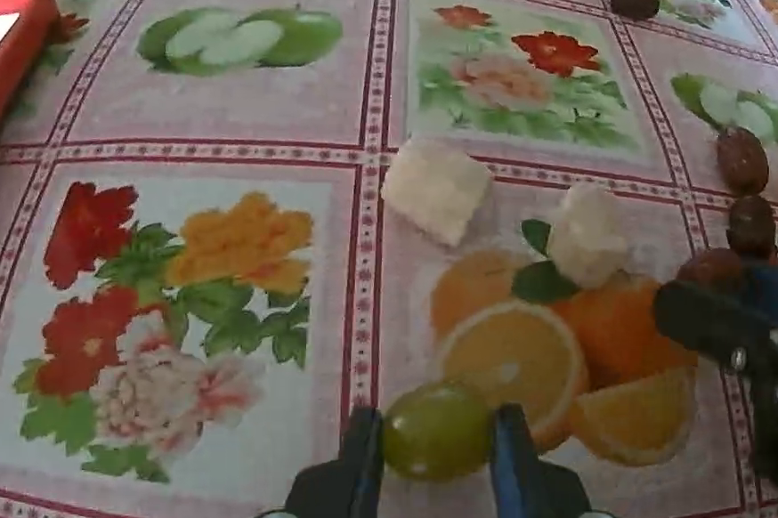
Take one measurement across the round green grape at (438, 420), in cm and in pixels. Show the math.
True span: about 2.2 cm
Edges: (438, 381), (438, 482)
Span in the image = 482 - 381 = 101 px
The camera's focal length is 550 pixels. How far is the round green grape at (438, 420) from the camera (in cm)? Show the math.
Distance = focal length * true span / span in the image = 550 * 2.2 / 101 = 12.0 cm
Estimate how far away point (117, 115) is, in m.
0.17
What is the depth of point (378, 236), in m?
0.16
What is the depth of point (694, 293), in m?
0.14
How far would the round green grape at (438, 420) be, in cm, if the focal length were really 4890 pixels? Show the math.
Distance = focal length * true span / span in the image = 4890 * 2.2 / 101 = 106.5 cm
